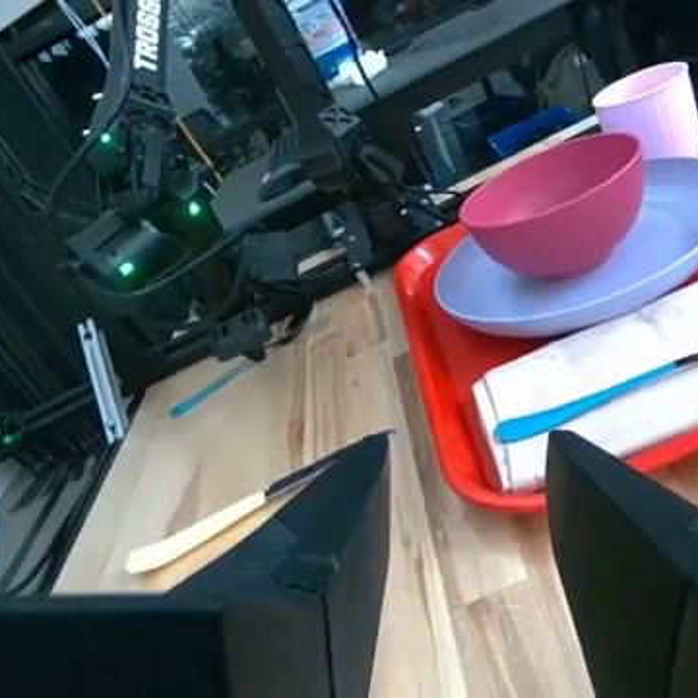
> Determine the physical width of the pink bowl at (545, 216).
0.124 m.
> Hey, which is nearer the camera, the lavender plate or the pink bowl at (545, 216)?
The pink bowl.
